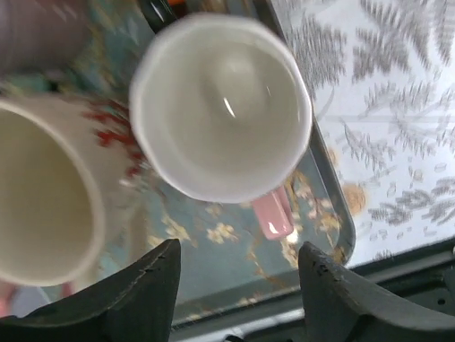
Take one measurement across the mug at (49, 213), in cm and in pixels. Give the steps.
Actual size ~ 9.4 cm
Opposite edges: (49, 95), (49, 284)
Apparent size = 284 - 95 = 189 px
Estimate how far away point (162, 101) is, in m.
0.172
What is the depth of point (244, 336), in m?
0.350
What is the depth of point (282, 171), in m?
0.163
